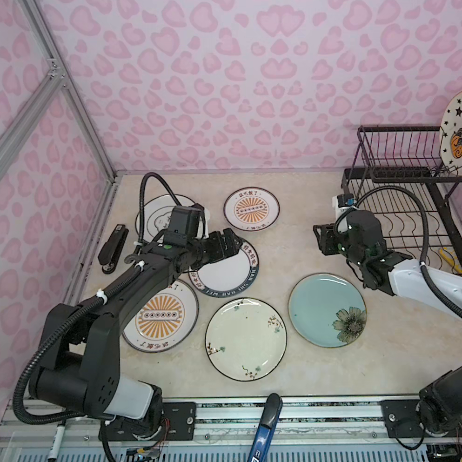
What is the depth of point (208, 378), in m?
0.81
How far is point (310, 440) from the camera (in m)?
0.73
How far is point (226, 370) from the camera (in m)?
0.81
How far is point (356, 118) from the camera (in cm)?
110.4
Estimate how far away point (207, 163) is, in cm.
125.3
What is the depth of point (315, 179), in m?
1.20
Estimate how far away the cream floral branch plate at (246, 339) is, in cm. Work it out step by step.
Edge pixels: (204, 339), (287, 339)
True span ≈ 20.3 cm
Apparent span = 287 - 204 = 83 px
Focal length ≈ 350 px
Depth = focal length * true span / apparent span = 350 * 20.3 / 83 = 85.6 cm
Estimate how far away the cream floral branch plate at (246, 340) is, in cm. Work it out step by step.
Edge pixels: (246, 297), (246, 382)
True span ≈ 19.6 cm
Apparent span = 382 - 297 = 85 px
Depth = focal length * true span / apparent span = 350 * 19.6 / 85 = 80.7 cm
